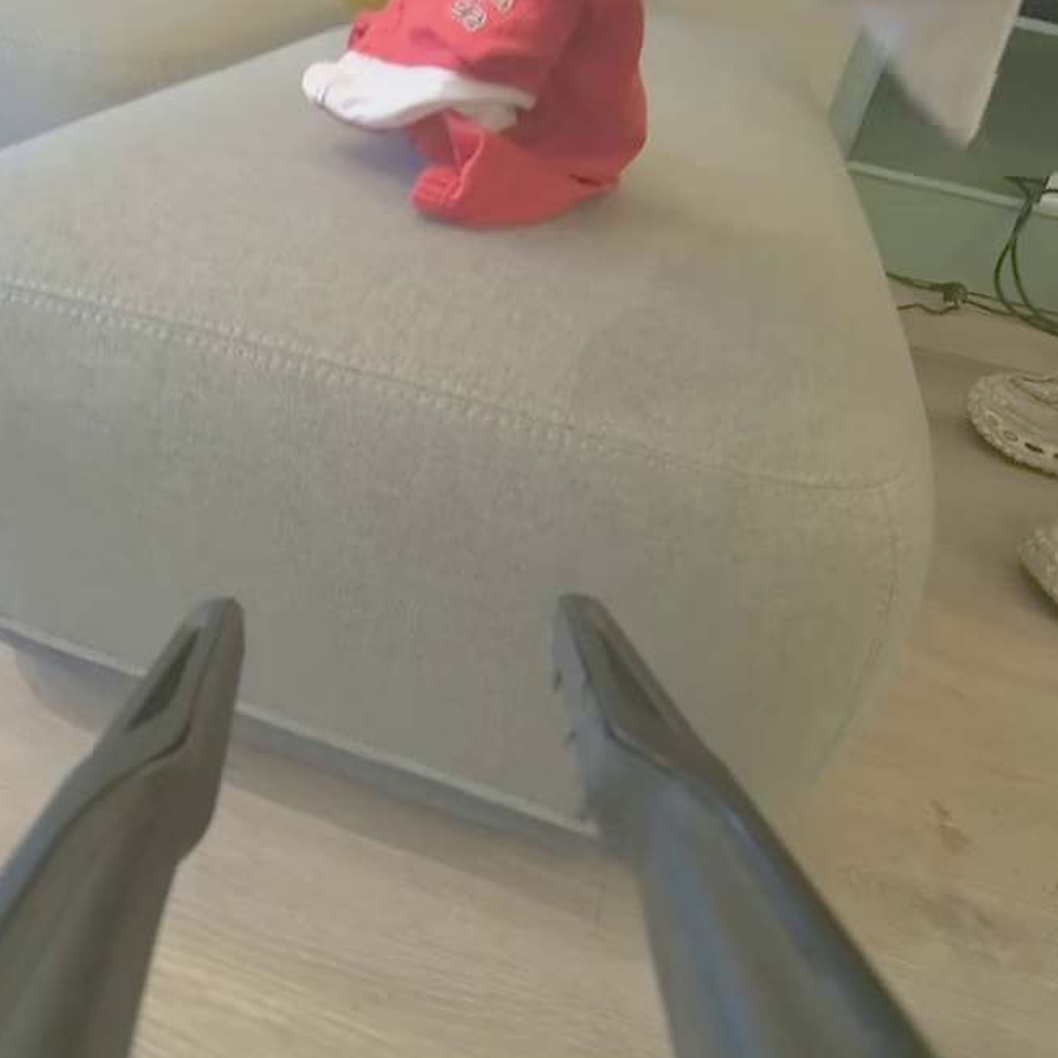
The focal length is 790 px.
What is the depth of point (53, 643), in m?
0.484
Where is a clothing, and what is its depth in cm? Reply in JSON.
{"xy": [523, 32], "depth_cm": 33.0}
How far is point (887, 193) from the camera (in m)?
1.332
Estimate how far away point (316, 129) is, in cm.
45.3
